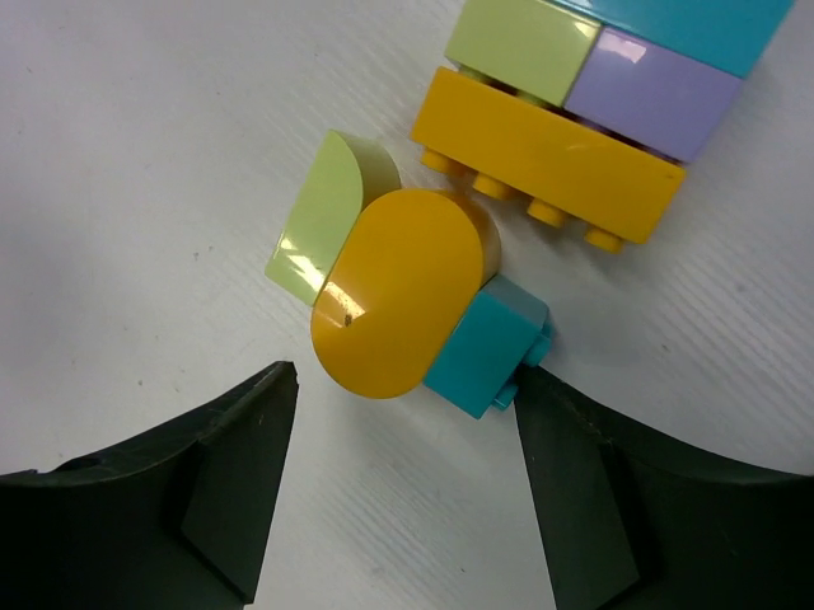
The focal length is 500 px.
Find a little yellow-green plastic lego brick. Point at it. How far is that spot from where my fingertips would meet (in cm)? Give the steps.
Where the fingertips would meet: at (402, 373), depth ≈ 14.9 cm
Little yellow-green plastic lego brick: at (351, 172), depth ≈ 13.4 cm
Forward = object depth - fingertip depth = 13.4 - 14.9 = -1.5 cm
Right of the fingertips ≈ -1.4 cm
Down from the fingertips ≈ -5.6 cm
Distance = √(forward² + right² + down²) = √((-1.5)² + (-1.4)² + (-5.6)²) = 6.0 cm
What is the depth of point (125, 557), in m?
0.063
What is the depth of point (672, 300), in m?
0.144
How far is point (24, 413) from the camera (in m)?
0.247
